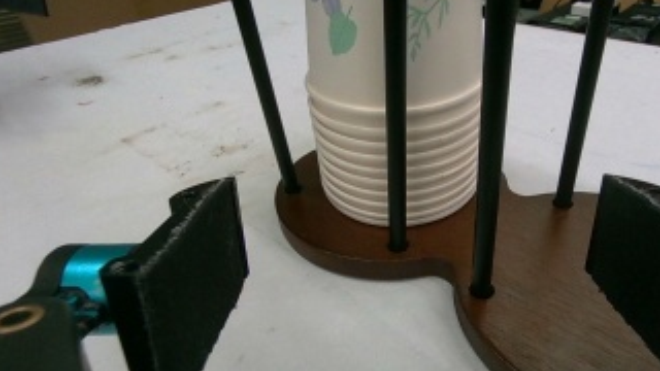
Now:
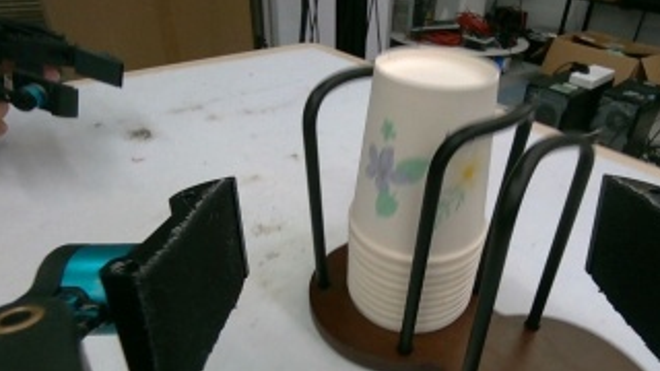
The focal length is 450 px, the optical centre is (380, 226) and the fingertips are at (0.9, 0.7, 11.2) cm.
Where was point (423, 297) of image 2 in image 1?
[410, 170]
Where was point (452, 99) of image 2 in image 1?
out of view
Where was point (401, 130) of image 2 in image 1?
out of view
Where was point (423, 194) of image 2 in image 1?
[383, 0]
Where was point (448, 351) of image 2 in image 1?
[455, 242]
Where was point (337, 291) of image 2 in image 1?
[310, 193]
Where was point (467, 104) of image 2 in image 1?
out of view
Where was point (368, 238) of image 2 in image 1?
[327, 95]
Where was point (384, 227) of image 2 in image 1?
[343, 69]
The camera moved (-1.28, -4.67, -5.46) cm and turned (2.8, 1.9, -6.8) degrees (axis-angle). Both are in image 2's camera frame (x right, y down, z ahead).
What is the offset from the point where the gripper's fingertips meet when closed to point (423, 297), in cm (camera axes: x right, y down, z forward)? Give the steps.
Match in image 1: (410, 170)
Lens distortion: small
Corrected for the turn = (410, 170) rotated by (-2.8, -1.9, 6.8) degrees = (400, 195)
Disparity in y = 195 − 297 = -102 px
Pixels from centre = 195 − 226 = -31 px
Depth = (focal length × move down − pixels from centre × move ahead) ÷ disparity = (450 × (-4.67) − (-31) × (-5.46)) ÷ (-102) = (-2101.5 − 169.26) ÷ (-102) = -2270.76 ÷ (-102) = 22.3 cm
Right of the camera = (x − centre x) × depth ÷ focal length = (423 − 380) × 22.3 ÷ 450 = 2.1 cm
Down from the camera = (y − centre y) × depth ÷ focal length = (297 − 226) × 22.3 ÷ 450 = 3.5 cm
Offset = (right, down, depth) − fingertips = (2.1, 3.5, 22.3) − (0.9, 0.7, 11.2) = (1.2, 2.8, 11.1) cm
Between the fingers? no
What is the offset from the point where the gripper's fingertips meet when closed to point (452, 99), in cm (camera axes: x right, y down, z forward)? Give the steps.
Match in image 1: out of view, so can't triangulate
Depth ≈ 16.9 cm
Right of the camera = (x − centre x) × depth ÷ focal length = (452 − 380) × 16.9 ÷ 450 = 2.7 cm
Down from the camera = (y − centre y) × depth ÷ focal length = (99 − 226) × 16.9 ÷ 450 = -4.8 cm
Offset = (right, down, depth) − fingertips = (2.7, -4.8, 16.9) − (0.9, 0.7, 11.2) = (1.8, -5.5, 5.7) cm
Between the fingers? no
